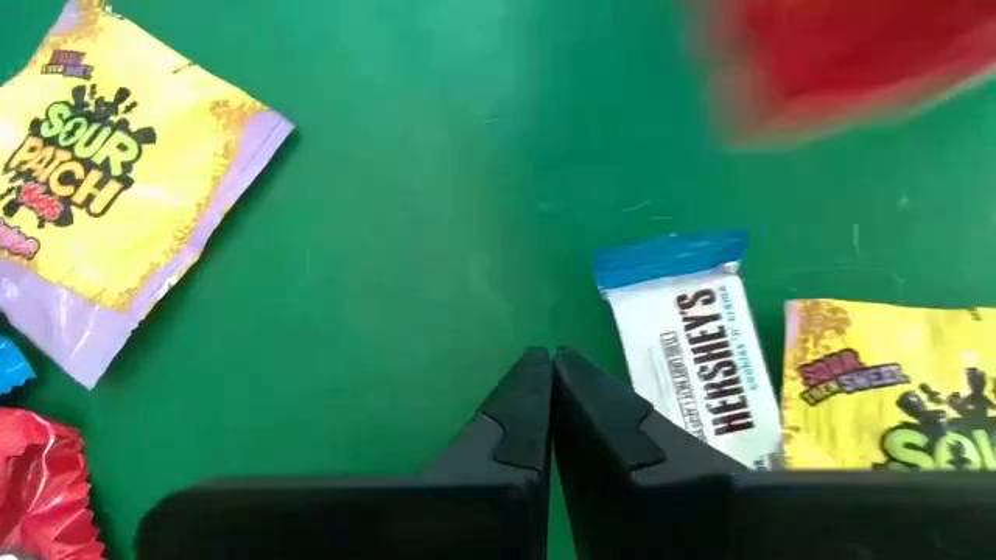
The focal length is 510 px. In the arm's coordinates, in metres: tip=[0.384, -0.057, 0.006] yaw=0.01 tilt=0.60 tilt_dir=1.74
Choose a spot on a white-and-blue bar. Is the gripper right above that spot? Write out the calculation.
White-and-blue bar: pixel (701, 350)
Going straight down, the gripper lands at: (557, 372)
Offset right in the image ≈ 0.031 m
Offset up in the image ≈ 0.005 m
Image right, in the arm's axes = (cos(yaw), sin(yaw)) = (cos(0.01), sin(0.01)) = (1.000, 0.010)
Image up, in the arm's axes = (-sin(yaw), cos(yaw)) = (-0.010, 1.000)
Move = offset right * image right + offset up * image up = 0.031 * (1.000, 0.010) + 0.005 * (-0.010, 1.000) = (0.031, 0.005) m
Target = tip + move = (0.384, -0.057) + (0.031, 0.005) = (0.415, -0.052) m
Length of the move = sqrt(0.031^2 + 0.005^2) = 0.031 m
Lined up (within 0.02 m)? 0.031 >= 0.02, so no
